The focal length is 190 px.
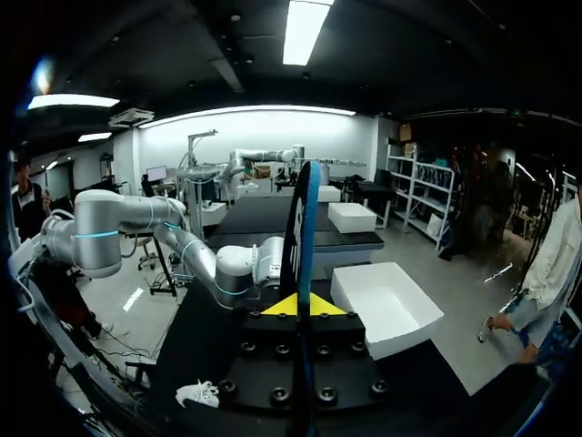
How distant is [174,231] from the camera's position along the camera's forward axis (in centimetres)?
47.1

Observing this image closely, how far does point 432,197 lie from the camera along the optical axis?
3517mm

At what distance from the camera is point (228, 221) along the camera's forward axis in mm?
1616

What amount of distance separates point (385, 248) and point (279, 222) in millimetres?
2070

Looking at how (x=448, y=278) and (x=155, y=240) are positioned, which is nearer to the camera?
(x=155, y=240)

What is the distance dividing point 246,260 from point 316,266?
0.642 metres

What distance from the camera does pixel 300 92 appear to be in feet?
12.533

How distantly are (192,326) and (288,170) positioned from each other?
11.798ft

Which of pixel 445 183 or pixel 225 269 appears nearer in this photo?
pixel 225 269

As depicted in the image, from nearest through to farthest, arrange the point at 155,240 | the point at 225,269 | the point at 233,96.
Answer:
the point at 225,269, the point at 155,240, the point at 233,96

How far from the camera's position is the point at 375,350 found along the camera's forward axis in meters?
0.438

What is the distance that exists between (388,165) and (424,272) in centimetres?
326.3

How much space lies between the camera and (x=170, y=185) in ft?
13.138

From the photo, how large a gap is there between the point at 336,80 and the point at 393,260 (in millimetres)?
4208

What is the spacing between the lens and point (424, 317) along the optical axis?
1.801 ft

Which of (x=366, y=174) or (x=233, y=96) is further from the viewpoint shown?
(x=366, y=174)

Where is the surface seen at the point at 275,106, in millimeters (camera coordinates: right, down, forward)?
(-692, -2733, 3825)

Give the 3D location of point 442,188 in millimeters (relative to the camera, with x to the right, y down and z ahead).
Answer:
(2357, -619, 2615)

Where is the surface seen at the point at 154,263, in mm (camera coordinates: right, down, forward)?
(-2122, 555, 2035)

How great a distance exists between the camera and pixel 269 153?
142.6cm

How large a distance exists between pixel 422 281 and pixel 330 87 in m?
4.601

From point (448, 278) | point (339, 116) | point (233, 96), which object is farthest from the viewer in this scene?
point (339, 116)

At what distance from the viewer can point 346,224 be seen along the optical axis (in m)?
1.444
